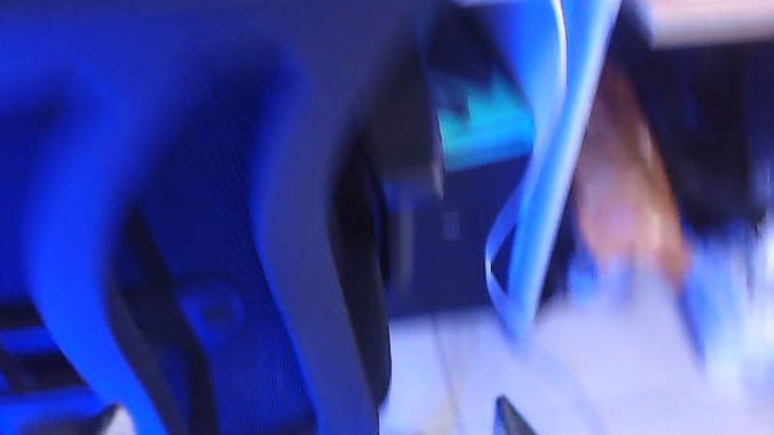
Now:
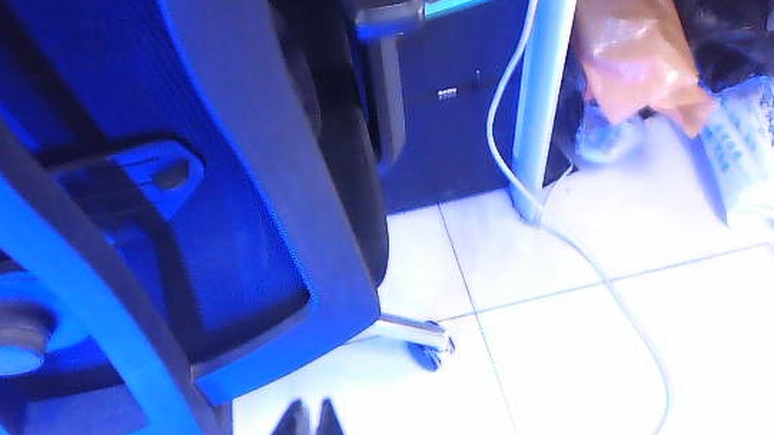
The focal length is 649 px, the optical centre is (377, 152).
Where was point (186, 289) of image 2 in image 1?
[211, 405]
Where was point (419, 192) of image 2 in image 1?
[418, 308]
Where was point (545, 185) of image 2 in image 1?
[538, 314]
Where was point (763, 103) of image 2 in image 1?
[742, 259]
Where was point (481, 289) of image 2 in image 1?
[467, 404]
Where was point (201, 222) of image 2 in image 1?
[234, 349]
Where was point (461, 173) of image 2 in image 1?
[459, 297]
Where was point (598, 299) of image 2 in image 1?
[579, 433]
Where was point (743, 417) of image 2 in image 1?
out of view
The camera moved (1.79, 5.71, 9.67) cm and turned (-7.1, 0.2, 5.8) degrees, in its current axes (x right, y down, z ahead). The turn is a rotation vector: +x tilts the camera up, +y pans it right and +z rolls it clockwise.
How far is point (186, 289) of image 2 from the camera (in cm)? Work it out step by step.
Same point in image 1: (211, 405)
Lens distortion: small
With the camera's turn undone = (211, 405) rotated by (7.1, -0.2, -5.8) degrees = (237, 331)
Shift in x = 237 - 186 = 51 px
Pixels from centre = 237 - 377 = -140 px
Depth = (focal length · move right - pixels from centre · move ahead) / shift = (649 · 1.79 - (-140) · 9.67) / 51 = (1161.71 - (-1353.8)) / 51 = 2515.51 / 51 = 49.3 cm
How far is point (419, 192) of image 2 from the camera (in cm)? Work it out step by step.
Same point in image 1: (418, 308)
Lens distortion: small
With the camera's turn undone = (418, 308) rotated by (7.1, -0.2, -5.8) degrees = (426, 220)
Shift in y = 220 - 192 = 28 px
Pixels from centre = 220 - 152 = 68 px
Depth = (focal length · move down - pixels from centre · move ahead) / shift = (649 · 5.71 - 68 · 9.67) / 28 = (3705.79 - 657.56) / 28 = 3048.23 / 28 = 108.9 cm
